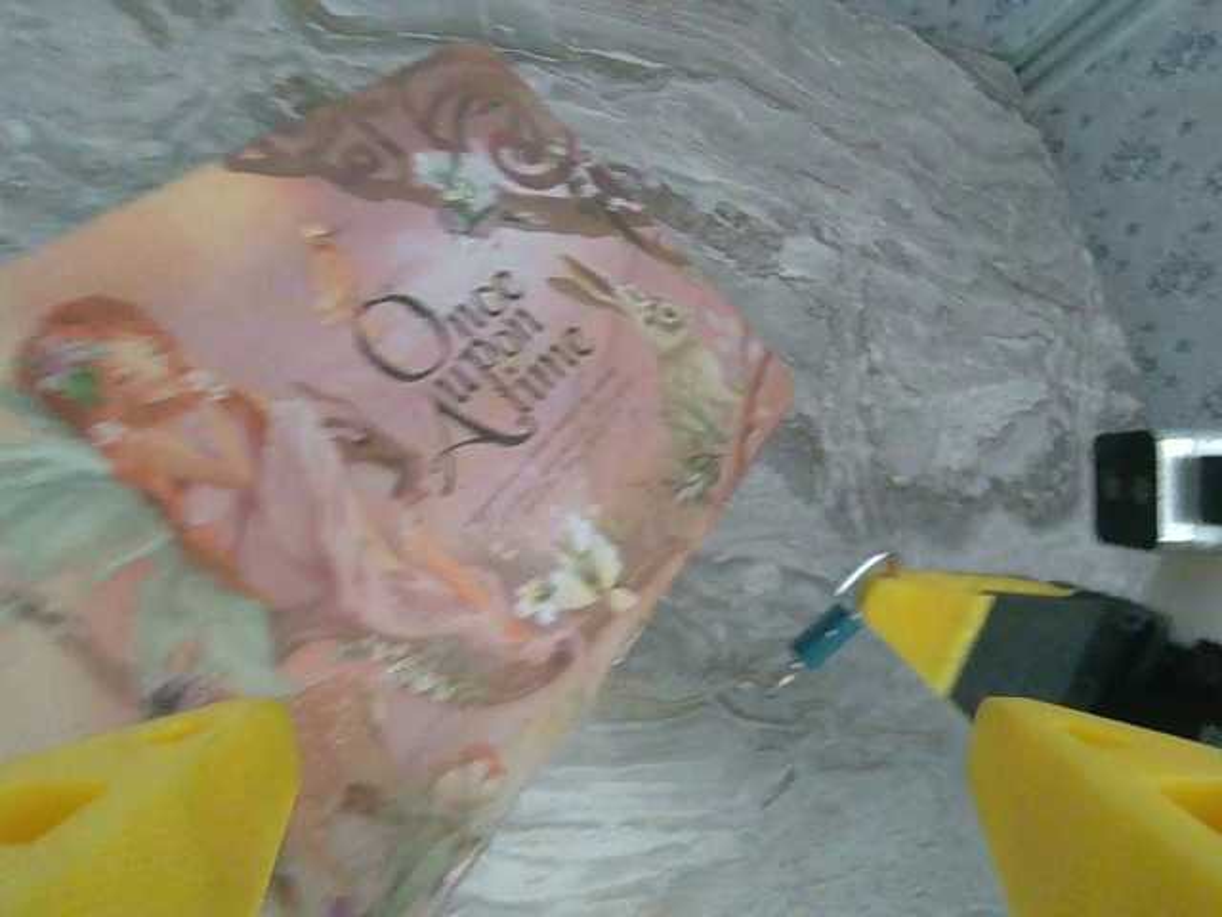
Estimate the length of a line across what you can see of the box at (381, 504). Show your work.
Real span ~ 18.1 cm
Edge pixels: (37, 253), (610, 672)
Span in the image = sqrt((610 - 37)**2 + (672 - 253)**2) = 710 px
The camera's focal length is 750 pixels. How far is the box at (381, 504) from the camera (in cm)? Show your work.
Depth = focal length * real span / span in the image = 750 * 18.1 / 710 = 19.1 cm
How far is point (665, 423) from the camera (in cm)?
25.3
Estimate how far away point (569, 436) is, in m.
0.23
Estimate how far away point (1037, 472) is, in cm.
49.9
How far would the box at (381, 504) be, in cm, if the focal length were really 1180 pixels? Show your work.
Depth = focal length * real span / span in the image = 1180 * 18.1 / 710 = 30.1 cm
